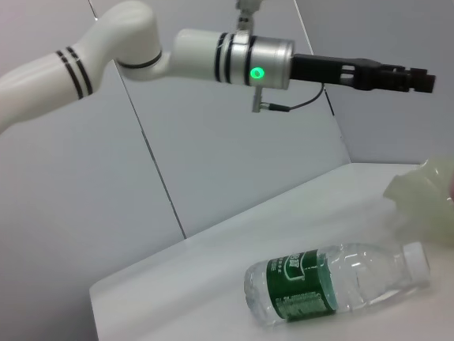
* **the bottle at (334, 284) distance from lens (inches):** 18
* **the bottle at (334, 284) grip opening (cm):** 6
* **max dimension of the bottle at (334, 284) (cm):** 18
